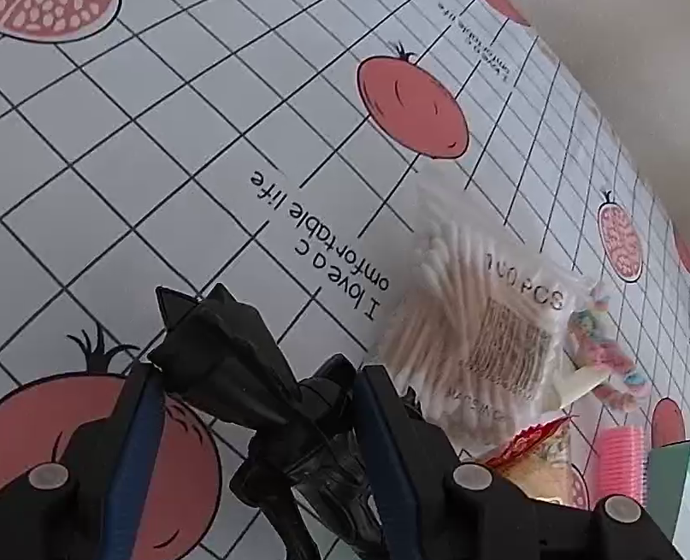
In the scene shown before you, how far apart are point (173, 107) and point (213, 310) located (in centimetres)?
9.8

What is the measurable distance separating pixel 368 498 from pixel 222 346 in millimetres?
56

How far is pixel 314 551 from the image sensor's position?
119 mm

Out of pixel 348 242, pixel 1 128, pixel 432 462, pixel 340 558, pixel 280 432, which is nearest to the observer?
pixel 432 462

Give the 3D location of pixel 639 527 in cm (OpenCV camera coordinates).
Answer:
(4.9, 4.0, 6.9)

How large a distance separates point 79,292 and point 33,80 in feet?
0.256

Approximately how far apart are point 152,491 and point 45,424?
1.39 inches

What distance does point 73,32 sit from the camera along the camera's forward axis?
0.160m

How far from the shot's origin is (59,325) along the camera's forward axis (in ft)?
0.433

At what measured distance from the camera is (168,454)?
0.139 metres

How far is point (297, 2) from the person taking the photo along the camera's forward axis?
23.3cm

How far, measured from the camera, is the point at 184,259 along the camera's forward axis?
16.0 cm

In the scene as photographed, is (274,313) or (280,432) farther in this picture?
(274,313)

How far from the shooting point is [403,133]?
0.240m

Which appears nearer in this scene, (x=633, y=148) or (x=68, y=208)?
(x=68, y=208)

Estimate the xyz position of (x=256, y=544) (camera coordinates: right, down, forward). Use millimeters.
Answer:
(-24, 81, 145)

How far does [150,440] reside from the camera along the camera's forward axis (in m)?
0.095

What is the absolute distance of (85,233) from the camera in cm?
14.4

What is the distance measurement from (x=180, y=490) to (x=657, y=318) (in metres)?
0.361

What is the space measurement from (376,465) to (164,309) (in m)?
0.059

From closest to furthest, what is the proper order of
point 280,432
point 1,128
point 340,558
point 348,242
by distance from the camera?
point 280,432
point 1,128
point 340,558
point 348,242

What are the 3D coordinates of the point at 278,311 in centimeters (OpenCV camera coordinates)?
(-2.2, 1.1, 17.4)

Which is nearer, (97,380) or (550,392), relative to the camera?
(97,380)
